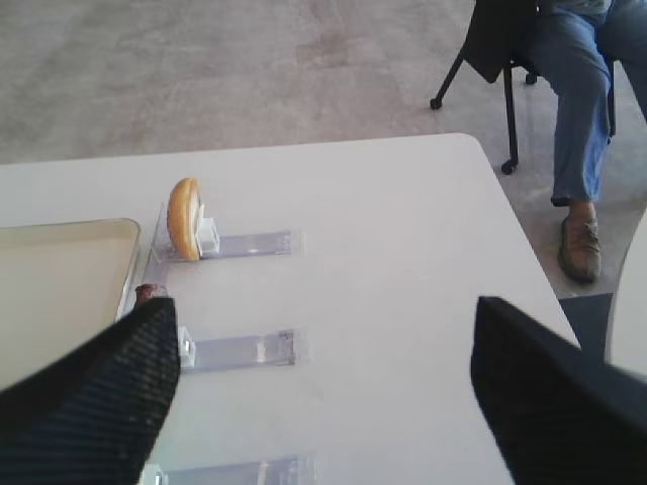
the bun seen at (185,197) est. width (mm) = 30
